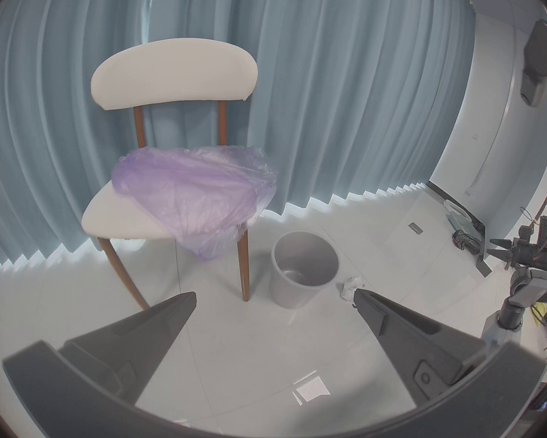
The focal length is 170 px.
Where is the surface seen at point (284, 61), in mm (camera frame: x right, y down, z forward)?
(45, -603, 497)

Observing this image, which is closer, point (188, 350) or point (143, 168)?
point (143, 168)

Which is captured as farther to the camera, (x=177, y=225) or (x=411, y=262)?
(x=411, y=262)

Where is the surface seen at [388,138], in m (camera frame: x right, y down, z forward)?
(0.826, -0.567, 0.993)

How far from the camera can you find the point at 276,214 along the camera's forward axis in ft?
3.353

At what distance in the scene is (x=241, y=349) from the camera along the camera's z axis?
478 millimetres

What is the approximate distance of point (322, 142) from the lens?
770 mm

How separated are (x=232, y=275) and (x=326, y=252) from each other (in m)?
0.391

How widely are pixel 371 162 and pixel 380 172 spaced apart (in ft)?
0.641

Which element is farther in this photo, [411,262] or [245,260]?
[411,262]

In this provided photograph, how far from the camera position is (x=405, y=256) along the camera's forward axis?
88.7cm

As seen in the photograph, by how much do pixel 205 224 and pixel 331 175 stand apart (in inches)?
35.64

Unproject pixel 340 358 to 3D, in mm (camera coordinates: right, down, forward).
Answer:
(239, 497, 482)

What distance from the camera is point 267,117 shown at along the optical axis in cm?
66.7

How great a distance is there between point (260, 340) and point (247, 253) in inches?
13.20

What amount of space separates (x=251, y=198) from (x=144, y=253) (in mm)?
666

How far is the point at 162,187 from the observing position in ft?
0.921

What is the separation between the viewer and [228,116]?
59.2cm

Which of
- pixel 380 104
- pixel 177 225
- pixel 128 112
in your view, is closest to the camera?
pixel 177 225

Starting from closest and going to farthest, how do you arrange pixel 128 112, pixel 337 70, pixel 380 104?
pixel 128 112 < pixel 337 70 < pixel 380 104

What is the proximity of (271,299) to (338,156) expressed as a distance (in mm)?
828

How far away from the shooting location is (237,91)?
1.314 ft

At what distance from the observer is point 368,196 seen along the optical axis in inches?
54.08
